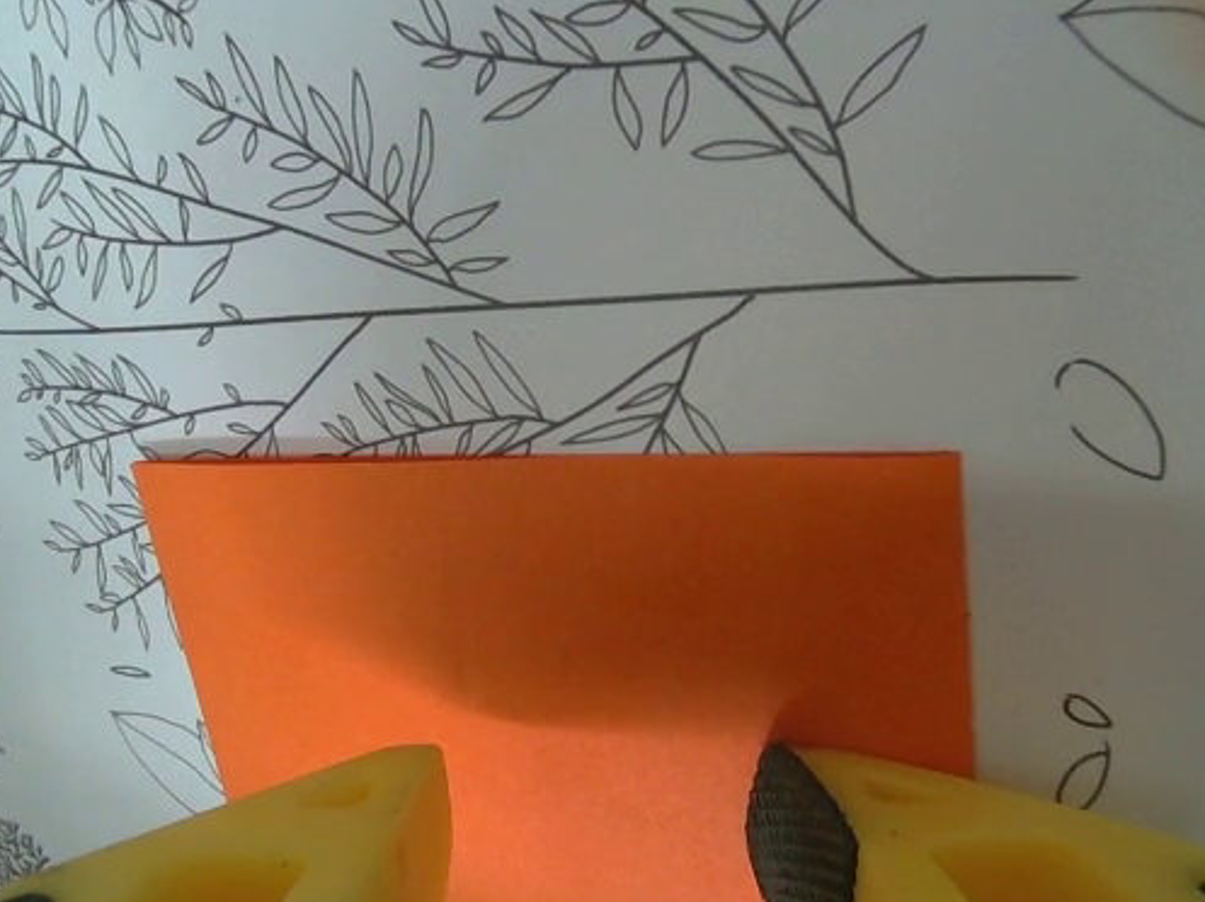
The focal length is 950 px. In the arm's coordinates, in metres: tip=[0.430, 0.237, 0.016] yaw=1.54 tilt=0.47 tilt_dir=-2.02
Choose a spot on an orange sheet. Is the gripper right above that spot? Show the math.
Orange sheet: pixel (600, 629)
Going straight down, the gripper lands at: (639, 758)
Offset right in the picture ≈ -0.003 m
Offset up in the picture ≈ 0.014 m
Picture right, in the arm's axes = (cos(yaw), sin(yaw)) = (cos(1.54), sin(1.54)) = (0.031, 1.000)
Picture up, in the arm's axes = (-sin(yaw), cos(yaw)) = (-1.000, 0.031)
Move = offset right × picture right + offset up × picture up = -0.003 × (0.031, 1.000) + 0.014 × (-1.000, 0.031) = (-0.014, -0.003) m
New position = tip + move = (0.430, 0.237) + (-0.014, -0.003) = (0.416, 0.234) m
Distance to move = √((-0.014)² + (-0.003)²) = 0.014 m
Lined up (within 0.02 m)? 0.014 < 0.02, so yes
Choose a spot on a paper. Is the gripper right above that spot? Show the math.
Paper: pixel (951, 144)
Going straight down, the gripper lands at: (639, 758)
Offset right in the picture ≈ 0.026 m
Offset up in the picture ≈ 0.060 m
Picture right, in the arm's axes = (cos(yaw), sin(yaw)) = (cos(1.54), sin(1.54)) = (0.031, 1.000)
Picture up, in the arm's axes = (-sin(yaw), cos(yaw)) = (-1.000, 0.031)
Move = offset right × picture right + offset up × picture up = 0.026 × (0.031, 1.000) + 0.060 × (-1.000, 0.031) = (-0.059, 0.028) m
New position = tip + move = (0.430, 0.237) + (-0.059, 0.028) = (0.371, 0.265) m
Distance to move = √((-0.059)² + 0.028²) = 0.065 m
Lined up (within 0.02 m)? 0.065 ≥ 0.02, so no
